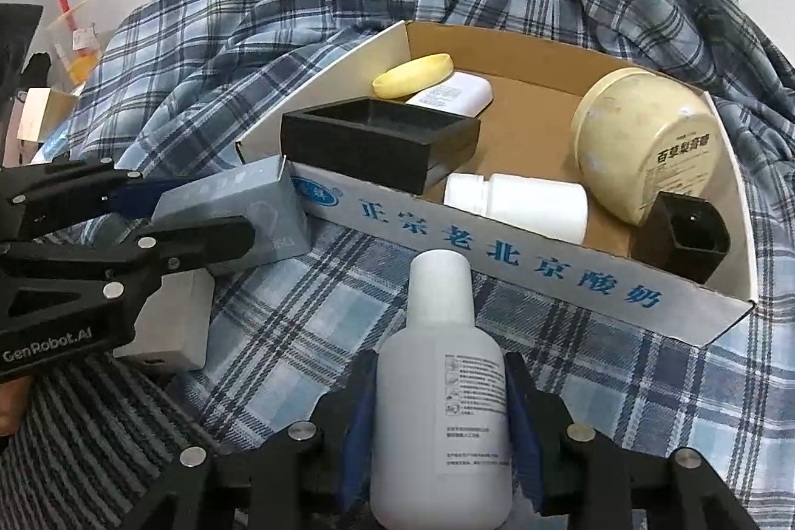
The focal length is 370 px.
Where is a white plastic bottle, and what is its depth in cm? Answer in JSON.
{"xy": [441, 405], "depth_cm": 8.8}
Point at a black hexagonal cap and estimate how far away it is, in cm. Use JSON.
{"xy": [689, 235], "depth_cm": 12.3}
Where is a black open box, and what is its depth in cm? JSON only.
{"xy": [376, 142], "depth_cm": 12.9}
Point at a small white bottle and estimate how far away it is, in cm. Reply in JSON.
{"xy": [518, 205], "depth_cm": 14.0}
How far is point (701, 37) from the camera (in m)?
0.21
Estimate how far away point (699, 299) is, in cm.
10.9
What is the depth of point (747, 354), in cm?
12.7
